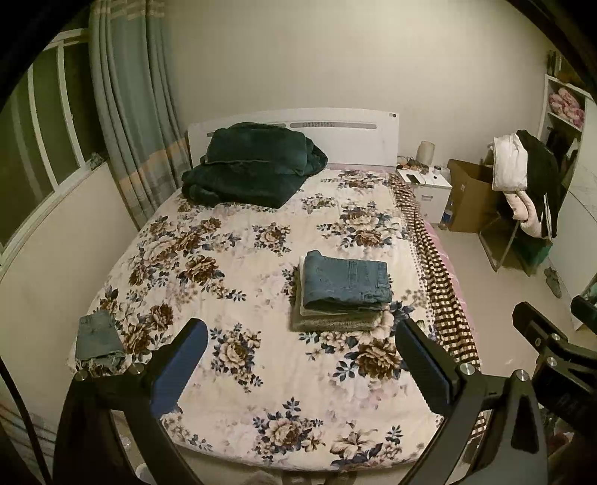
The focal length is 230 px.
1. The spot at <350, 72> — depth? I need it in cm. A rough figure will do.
136 cm
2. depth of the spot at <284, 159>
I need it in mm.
1451 mm
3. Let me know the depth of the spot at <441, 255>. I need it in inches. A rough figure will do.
38 in
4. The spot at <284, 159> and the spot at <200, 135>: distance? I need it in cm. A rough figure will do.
97 cm
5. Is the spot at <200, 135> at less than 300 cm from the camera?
yep
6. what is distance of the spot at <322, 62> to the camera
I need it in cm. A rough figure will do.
132 cm
